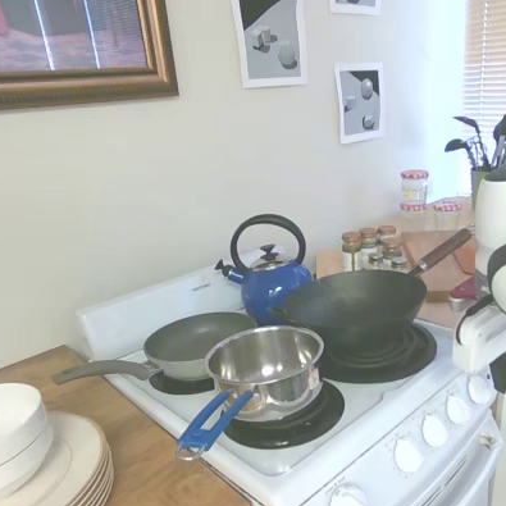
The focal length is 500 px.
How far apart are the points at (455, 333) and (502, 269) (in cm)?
16.4
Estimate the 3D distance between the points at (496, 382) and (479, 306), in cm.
18.3
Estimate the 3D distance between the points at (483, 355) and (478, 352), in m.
0.015
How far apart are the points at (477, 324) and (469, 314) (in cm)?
1.8
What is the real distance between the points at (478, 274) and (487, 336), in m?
0.081
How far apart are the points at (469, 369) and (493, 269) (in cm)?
18.2
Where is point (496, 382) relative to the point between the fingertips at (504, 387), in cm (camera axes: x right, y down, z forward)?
-1.4, -0.9, -0.6
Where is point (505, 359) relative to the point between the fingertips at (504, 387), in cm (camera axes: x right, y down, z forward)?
-1.9, -5.1, -5.3
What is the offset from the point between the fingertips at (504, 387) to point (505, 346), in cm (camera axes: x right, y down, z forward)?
-2.9, -7.3, -8.2
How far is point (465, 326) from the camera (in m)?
0.641
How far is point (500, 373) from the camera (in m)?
0.744
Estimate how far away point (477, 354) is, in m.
0.653
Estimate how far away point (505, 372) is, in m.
0.733
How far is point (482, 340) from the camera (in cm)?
64.9
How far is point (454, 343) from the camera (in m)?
0.669
